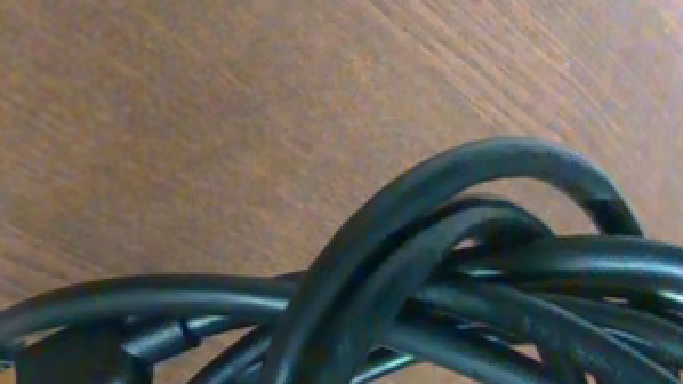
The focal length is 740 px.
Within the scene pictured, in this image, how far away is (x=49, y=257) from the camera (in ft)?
0.712

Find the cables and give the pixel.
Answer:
[531, 334]

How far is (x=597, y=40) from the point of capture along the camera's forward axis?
0.357 metres

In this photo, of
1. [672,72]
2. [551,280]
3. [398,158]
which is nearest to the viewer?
[551,280]

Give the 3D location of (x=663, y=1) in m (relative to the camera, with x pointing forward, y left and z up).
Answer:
(0.384, -0.154, 0.091)

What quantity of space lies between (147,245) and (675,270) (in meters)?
0.167

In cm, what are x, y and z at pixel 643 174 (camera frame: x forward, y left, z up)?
(36.7, -14.0, 0.7)

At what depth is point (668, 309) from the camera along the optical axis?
0.362 feet

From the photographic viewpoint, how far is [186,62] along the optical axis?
0.248 meters

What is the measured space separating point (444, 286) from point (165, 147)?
16.2 cm

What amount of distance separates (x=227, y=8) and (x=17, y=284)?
117mm

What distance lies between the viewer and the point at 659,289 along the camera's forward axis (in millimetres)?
108

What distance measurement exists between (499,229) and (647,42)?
0.307 m

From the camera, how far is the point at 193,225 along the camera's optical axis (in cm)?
24.3

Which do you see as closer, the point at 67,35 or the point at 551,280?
the point at 551,280

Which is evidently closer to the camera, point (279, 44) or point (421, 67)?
point (279, 44)

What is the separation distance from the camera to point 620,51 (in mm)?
364

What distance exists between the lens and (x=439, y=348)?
0.097 meters
